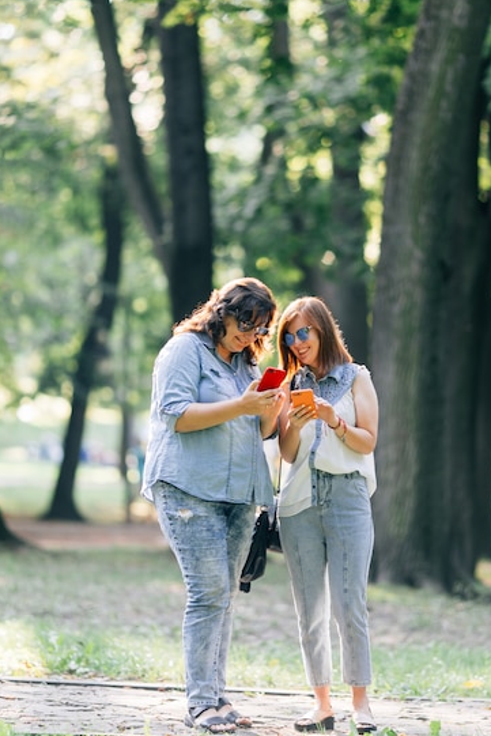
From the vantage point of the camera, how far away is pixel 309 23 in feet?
87.4

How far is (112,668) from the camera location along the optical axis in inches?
495

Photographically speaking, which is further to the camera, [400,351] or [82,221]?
[82,221]

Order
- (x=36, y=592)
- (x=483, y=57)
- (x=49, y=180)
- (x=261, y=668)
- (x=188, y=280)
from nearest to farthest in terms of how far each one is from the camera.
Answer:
(x=261, y=668), (x=36, y=592), (x=483, y=57), (x=188, y=280), (x=49, y=180)

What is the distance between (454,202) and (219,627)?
1255 centimetres

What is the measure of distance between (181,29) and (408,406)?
811 centimetres

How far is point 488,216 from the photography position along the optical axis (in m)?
25.6

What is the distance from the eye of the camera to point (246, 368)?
33.3ft

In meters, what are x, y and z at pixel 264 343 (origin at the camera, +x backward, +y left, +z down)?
(-10.07, -0.09, -0.12)

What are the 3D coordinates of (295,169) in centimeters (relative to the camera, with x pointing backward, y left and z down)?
(-3339, -79, -313)

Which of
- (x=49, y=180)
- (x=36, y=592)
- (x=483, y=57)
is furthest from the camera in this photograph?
(x=49, y=180)

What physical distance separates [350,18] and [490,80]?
5.08 metres

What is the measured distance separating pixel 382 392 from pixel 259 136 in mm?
17172

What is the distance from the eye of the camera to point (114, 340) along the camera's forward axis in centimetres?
5636

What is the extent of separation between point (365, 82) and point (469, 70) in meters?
6.56

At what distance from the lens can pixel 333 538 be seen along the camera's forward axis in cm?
996

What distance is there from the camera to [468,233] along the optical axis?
82.2ft

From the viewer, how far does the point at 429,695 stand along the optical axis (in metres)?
12.0

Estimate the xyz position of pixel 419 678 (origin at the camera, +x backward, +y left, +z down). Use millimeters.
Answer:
(-13004, -1070, 1906)

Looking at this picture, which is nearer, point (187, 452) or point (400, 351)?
point (187, 452)

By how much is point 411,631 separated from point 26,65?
64.9 feet

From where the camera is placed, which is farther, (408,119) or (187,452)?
(408,119)

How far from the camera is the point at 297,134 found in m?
30.4
